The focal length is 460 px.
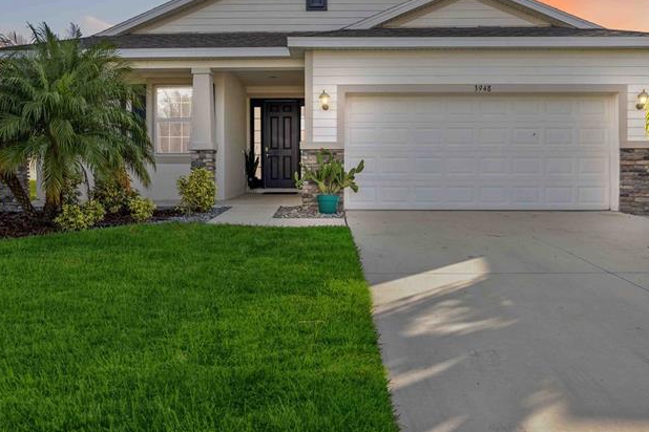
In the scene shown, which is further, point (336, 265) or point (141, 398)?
point (336, 265)

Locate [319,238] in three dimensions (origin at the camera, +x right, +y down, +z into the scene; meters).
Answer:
(-0.07, 0.28, 6.23)

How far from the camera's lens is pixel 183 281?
430 centimetres

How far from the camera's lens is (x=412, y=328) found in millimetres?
3381

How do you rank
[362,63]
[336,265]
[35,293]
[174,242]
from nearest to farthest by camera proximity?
[35,293], [336,265], [174,242], [362,63]

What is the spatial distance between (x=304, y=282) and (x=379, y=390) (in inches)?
73.9

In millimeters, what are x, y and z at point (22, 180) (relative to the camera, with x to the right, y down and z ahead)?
(-5718, -691, 8525)

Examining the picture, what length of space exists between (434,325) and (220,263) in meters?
2.42

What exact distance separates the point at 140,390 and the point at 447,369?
169 centimetres

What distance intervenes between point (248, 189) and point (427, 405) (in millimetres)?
11139

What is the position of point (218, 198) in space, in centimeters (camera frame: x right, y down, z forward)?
(-245, -44, 1055)

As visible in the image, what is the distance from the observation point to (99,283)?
4.24m

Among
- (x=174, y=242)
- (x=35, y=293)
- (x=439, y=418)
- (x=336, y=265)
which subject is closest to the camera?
(x=439, y=418)

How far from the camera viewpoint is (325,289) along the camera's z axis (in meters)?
4.04

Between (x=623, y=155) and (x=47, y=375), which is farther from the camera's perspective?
(x=623, y=155)

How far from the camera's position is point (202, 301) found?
3.74 m

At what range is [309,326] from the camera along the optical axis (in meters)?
3.22

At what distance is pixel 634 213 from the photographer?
891 centimetres

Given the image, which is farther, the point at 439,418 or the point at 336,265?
the point at 336,265

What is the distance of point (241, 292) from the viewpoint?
399 centimetres

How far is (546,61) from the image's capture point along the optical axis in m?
8.71

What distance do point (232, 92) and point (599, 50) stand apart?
794cm

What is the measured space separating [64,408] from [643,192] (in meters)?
9.97
